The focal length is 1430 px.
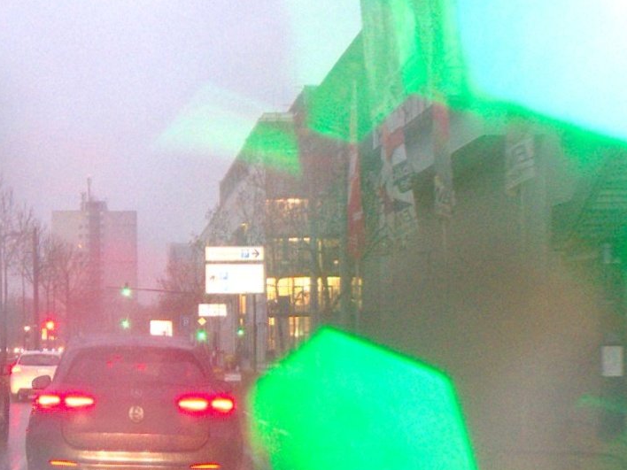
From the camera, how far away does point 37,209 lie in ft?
158

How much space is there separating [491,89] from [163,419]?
1616 inches

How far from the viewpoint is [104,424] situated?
11305 mm

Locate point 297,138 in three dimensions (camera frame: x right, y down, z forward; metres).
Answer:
(-0.59, -3.11, 49.19)

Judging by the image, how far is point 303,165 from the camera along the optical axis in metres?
42.9

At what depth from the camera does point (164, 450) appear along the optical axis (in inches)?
448

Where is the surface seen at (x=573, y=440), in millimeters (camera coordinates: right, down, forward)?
(3645, 2764, 20513)

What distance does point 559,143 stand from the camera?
5142 centimetres

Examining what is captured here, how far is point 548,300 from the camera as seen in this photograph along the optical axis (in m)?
51.2

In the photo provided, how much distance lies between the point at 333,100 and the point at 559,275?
9.94 m

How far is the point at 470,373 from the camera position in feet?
196

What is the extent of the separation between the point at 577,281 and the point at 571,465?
3562 centimetres

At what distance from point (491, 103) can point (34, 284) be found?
41188mm

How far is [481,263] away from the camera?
199 ft

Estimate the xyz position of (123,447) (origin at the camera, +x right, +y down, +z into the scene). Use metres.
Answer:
(-1.52, 1.63, 11.34)

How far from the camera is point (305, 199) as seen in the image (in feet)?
162

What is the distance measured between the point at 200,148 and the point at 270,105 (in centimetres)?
275

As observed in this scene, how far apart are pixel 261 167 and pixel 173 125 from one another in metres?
3.33
